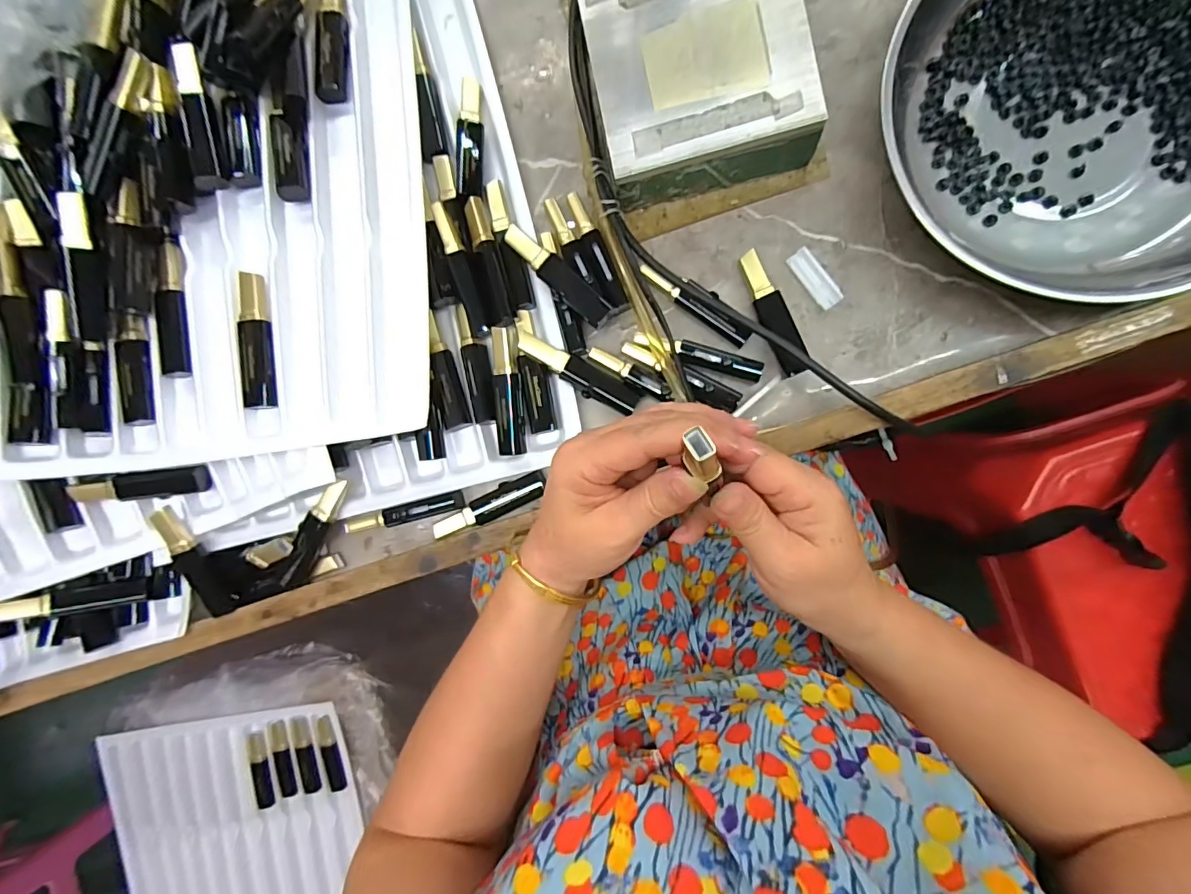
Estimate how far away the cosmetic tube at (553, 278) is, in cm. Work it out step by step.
Edge pixels: (508, 226), (603, 319)
Physical span ≈ 8.6 cm
Span in pixels = √((603 - 508)² + (319 - 226)²) = 133 px
Focal length ≈ 500 px
Distance from the camera = focal length · physical span / span in pixels = 500 · 8.6 / 133 = 32.3 cm
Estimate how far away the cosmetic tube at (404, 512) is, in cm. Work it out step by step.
Edge pixels: (343, 528), (464, 499)
Physical span ≈ 8.7 cm
Span in pixels = √((464 - 343)² + (528 - 499)²) = 124 px
Distance from the camera = focal length · physical span / span in pixels = 500 · 8.7 / 124 = 35.1 cm
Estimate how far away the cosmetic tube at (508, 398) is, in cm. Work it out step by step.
Edge pixels: (503, 326), (512, 456)
Physical span ≈ 8.5 cm
Span in pixels = √((512 - 503)² + (456 - 326)²) = 130 px
Distance from the camera = focal length · physical span / span in pixels = 500 · 8.5 / 130 = 32.7 cm
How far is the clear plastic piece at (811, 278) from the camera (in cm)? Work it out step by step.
Edge pixels: (794, 253), (836, 305)
Physical span ≈ 4.3 cm
Span in pixels = √((836 - 794)² + (305 - 253)²) = 67 px
Distance from the camera = focal length · physical span / span in pixels = 500 · 4.3 / 67 = 32.1 cm
